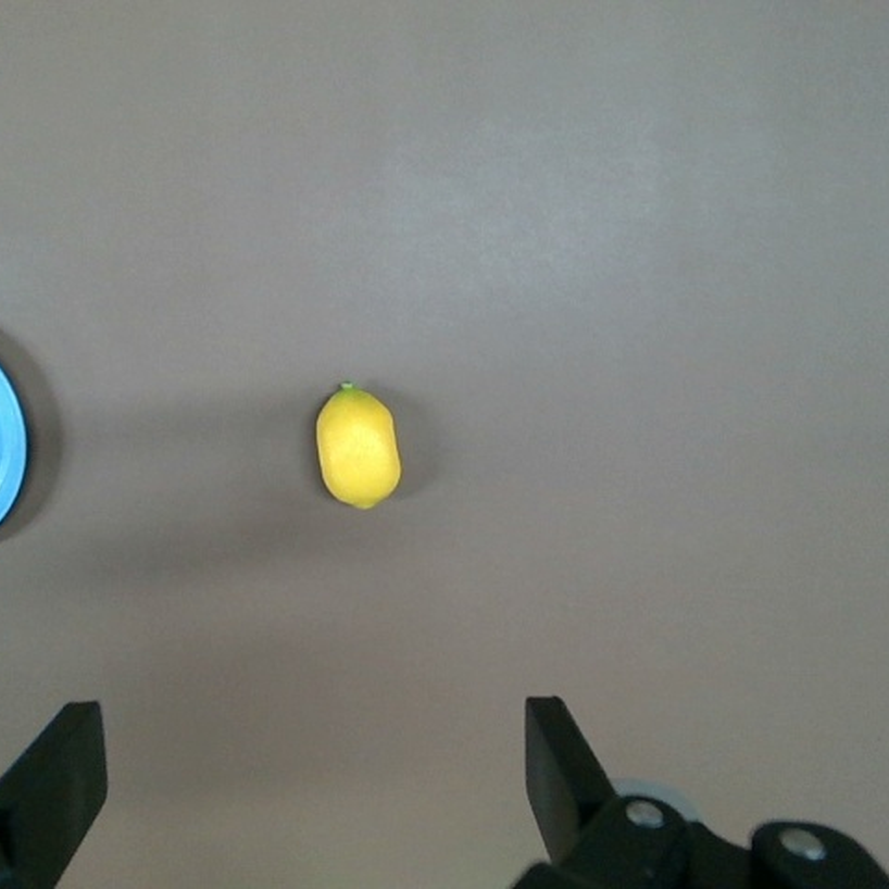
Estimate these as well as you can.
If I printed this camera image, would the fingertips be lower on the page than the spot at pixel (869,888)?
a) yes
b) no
b
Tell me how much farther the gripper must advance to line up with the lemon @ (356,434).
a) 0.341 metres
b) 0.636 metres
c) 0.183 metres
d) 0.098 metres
a
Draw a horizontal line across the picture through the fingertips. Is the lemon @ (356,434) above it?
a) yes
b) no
a
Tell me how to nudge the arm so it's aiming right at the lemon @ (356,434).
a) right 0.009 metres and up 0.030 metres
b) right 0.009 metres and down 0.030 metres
a
